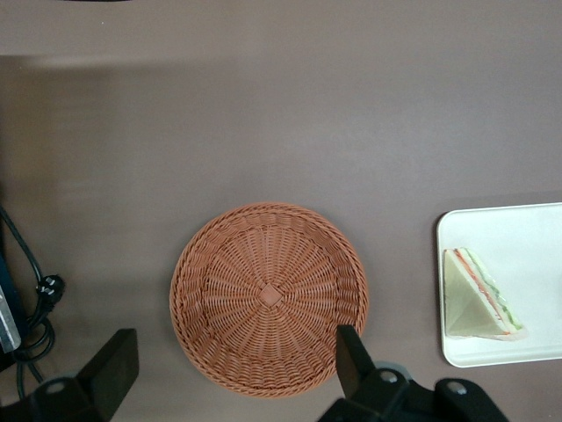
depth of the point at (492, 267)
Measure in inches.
22.6 in.
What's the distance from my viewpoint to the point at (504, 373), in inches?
22.9 in.
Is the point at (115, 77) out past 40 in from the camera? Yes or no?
No.
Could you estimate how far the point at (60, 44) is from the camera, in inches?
20.8 in.
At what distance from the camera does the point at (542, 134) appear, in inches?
22.4 in.
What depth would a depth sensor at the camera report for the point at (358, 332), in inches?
20.1 in.
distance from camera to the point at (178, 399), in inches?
22.0 in.
